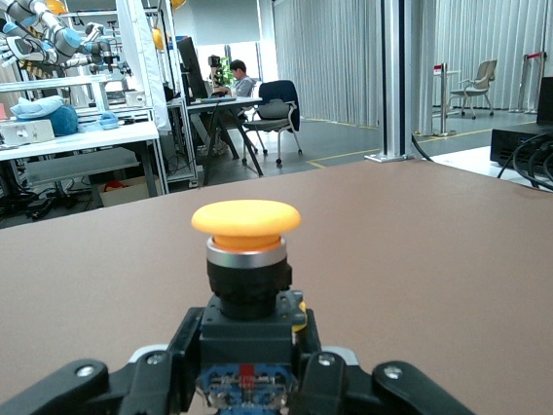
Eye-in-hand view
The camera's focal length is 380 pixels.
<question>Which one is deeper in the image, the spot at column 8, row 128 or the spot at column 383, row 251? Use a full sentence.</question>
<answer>Looking at the spot at column 383, row 251 and the spot at column 8, row 128, the one further back is the spot at column 8, row 128.</answer>
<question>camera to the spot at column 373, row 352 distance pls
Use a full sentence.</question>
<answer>The camera is separated from the spot at column 373, row 352 by 212 mm.</answer>
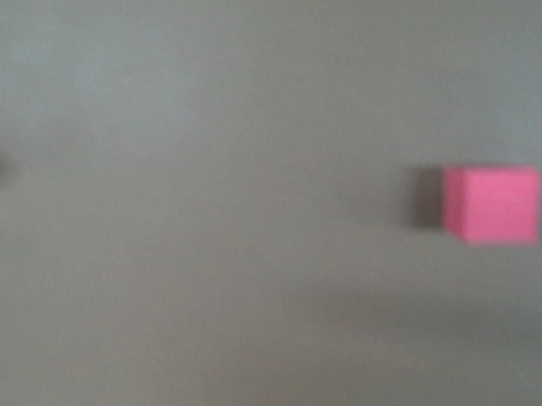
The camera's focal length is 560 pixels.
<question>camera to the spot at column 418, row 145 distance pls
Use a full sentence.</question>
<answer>The camera is separated from the spot at column 418, row 145 by 522 mm.</answer>
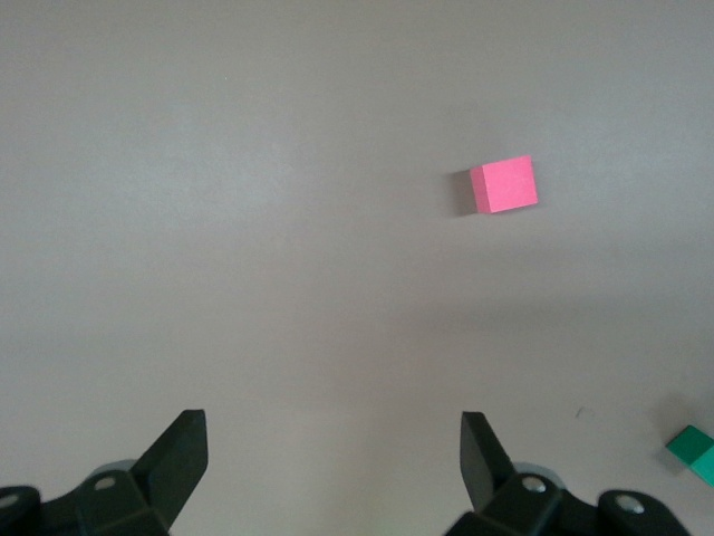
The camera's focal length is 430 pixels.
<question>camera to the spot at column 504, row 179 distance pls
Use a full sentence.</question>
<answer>The camera is separated from the spot at column 504, row 179 by 519 mm.</answer>
